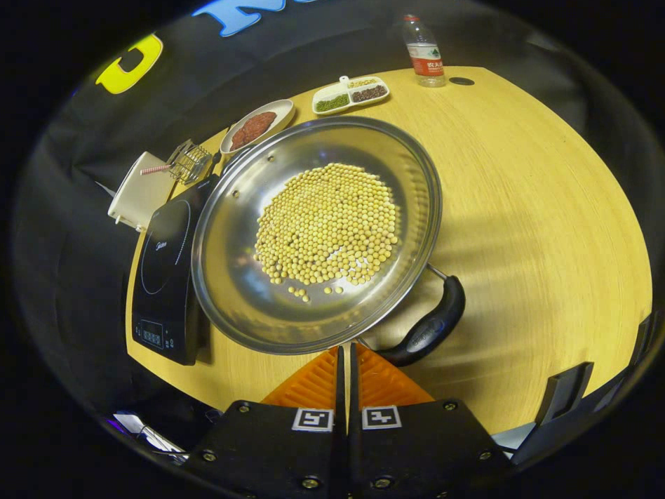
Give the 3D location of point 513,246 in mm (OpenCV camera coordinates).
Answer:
(180, -4, 173)

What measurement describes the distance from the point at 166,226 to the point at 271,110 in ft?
1.338

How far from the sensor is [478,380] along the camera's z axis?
140mm

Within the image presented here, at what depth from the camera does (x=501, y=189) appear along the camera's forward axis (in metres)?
0.197

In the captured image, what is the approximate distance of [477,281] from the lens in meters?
0.179

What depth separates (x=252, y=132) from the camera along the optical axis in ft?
1.401

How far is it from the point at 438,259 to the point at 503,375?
15.1cm

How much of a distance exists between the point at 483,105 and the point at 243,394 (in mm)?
633

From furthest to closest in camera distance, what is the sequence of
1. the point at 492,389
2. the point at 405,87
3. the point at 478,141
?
the point at 405,87 > the point at 478,141 > the point at 492,389

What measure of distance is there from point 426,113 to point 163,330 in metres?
0.587

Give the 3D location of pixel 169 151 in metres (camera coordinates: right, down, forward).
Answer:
(-0.583, -0.395, 0.567)

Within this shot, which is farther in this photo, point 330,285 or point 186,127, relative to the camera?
point 186,127

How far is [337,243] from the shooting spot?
228 mm

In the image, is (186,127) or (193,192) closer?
(193,192)

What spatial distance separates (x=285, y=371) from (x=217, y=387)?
0.138 m

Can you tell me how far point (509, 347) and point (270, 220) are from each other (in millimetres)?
308

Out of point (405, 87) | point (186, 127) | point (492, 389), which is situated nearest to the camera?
point (492, 389)

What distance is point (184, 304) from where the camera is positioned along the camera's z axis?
0.261 meters

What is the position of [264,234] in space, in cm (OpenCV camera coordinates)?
(-8.3, -2.2, 26.8)

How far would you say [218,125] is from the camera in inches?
22.15

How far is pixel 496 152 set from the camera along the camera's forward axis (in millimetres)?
213

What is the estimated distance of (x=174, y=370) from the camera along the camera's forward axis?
0.930 ft

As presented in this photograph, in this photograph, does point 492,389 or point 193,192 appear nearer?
point 492,389
